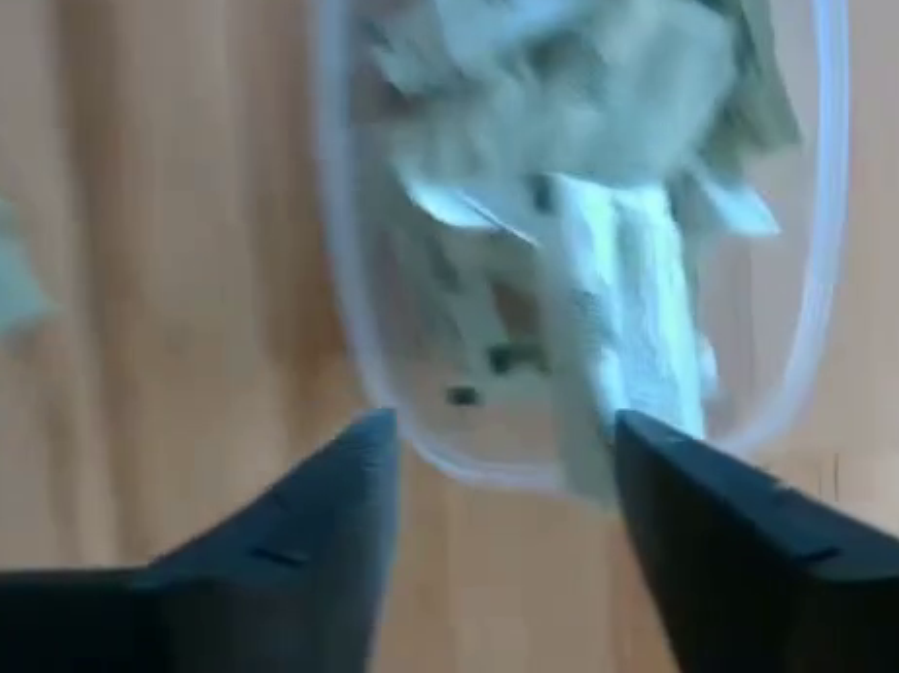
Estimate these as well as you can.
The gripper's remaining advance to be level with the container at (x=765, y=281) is 7.4 cm.
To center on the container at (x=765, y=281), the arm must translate right.
